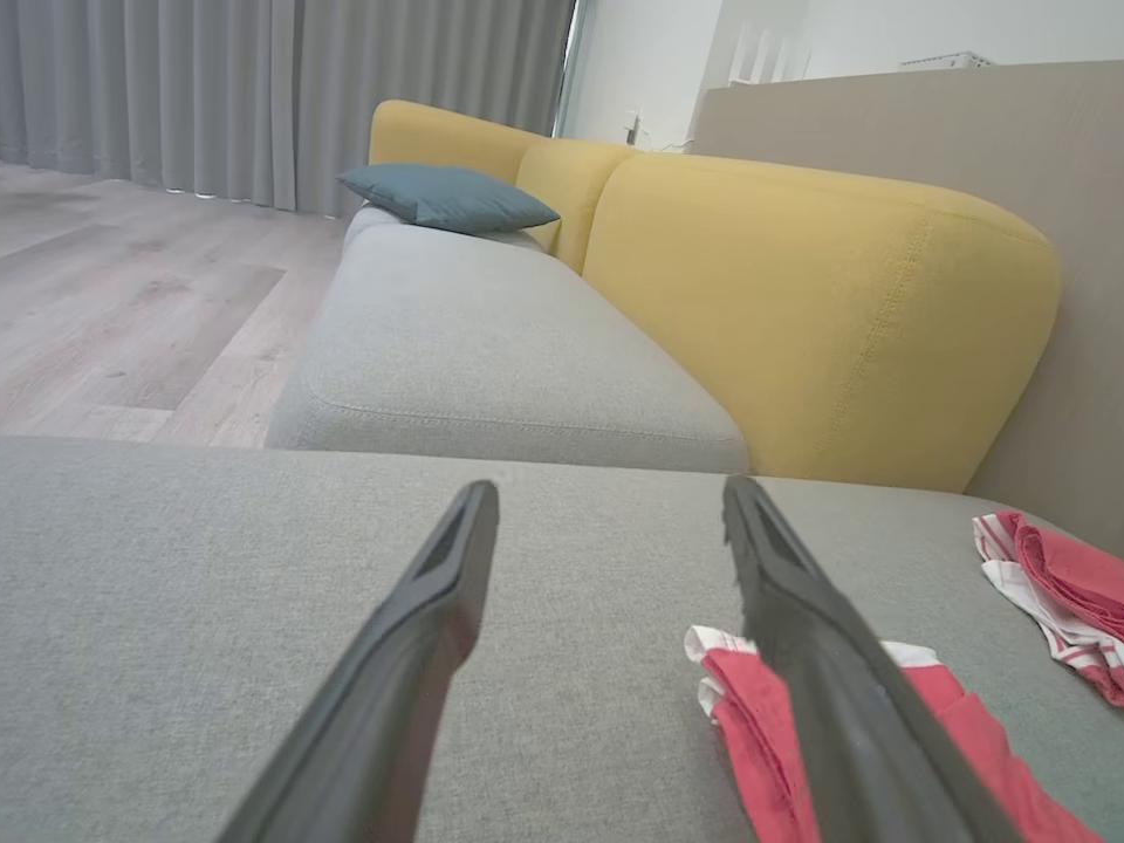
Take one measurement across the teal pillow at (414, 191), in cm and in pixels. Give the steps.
Real size ≈ 65.6 cm
Opposite edges: (338, 179), (557, 216)
Size in the image = sqrt((557 - 338)^2 + (216 - 179)^2) = 222 px
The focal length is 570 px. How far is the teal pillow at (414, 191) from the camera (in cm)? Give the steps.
Distance from the camera = focal length * real size / size in the image = 570 * 65.6 / 222 = 168.4 cm
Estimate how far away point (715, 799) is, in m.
0.230
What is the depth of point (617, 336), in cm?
93.9
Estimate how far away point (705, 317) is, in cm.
96.4
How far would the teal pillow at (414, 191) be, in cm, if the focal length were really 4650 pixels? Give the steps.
Distance from the camera = focal length * real size / size in the image = 4650 * 65.6 / 222 = 1374.1 cm
